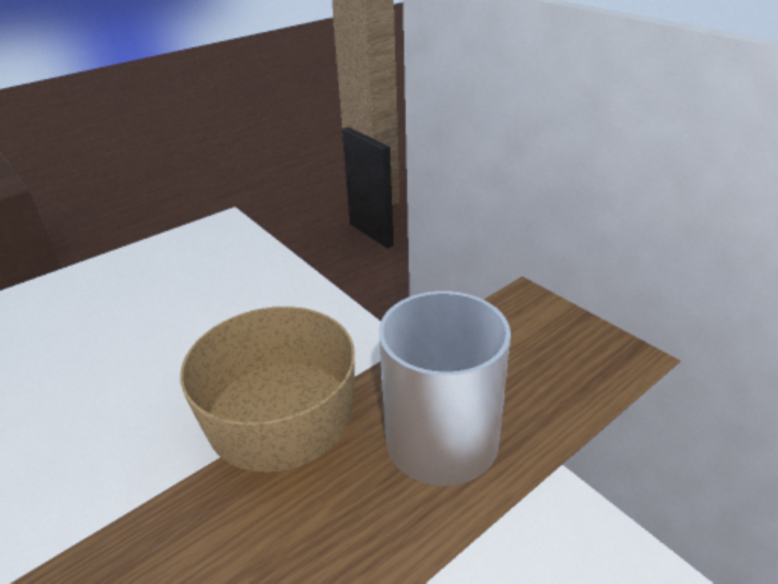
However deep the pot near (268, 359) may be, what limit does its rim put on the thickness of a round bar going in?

~15.3 centimetres

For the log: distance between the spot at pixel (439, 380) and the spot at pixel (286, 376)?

~23.7 centimetres

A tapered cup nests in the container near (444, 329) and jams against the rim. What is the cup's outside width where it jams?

~9.7 centimetres

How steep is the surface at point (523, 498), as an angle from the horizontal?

~6 deg

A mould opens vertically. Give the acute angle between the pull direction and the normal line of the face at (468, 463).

~90 deg

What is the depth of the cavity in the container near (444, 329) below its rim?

~12.6 centimetres

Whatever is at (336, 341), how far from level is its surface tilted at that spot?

~84 deg

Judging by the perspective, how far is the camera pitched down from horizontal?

~36 deg

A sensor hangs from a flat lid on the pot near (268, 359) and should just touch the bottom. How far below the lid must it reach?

~6.8 centimetres

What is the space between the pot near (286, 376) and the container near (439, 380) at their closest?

~3.0 centimetres

